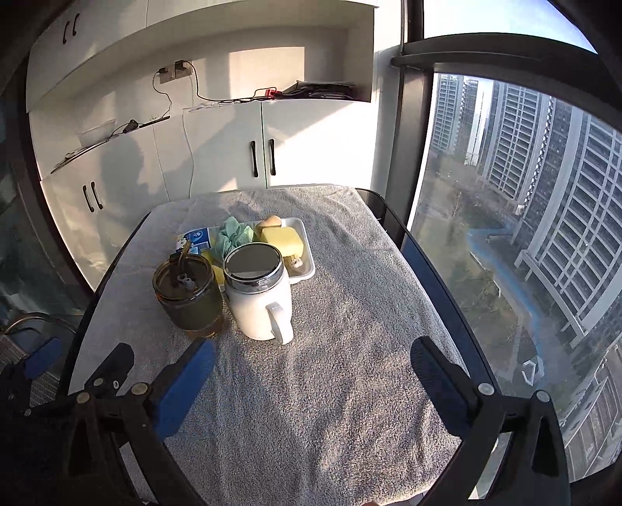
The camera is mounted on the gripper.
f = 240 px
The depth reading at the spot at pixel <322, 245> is 50.4 centimetres.
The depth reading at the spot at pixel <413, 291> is 40.7 centimetres.
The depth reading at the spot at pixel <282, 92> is 86.9 centimetres.
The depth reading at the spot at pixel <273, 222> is 45.0 centimetres.
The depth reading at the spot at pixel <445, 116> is 70.2 centimetres.
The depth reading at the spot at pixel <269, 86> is 85.7 centimetres.
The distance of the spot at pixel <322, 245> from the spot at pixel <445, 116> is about 79.3 centimetres.
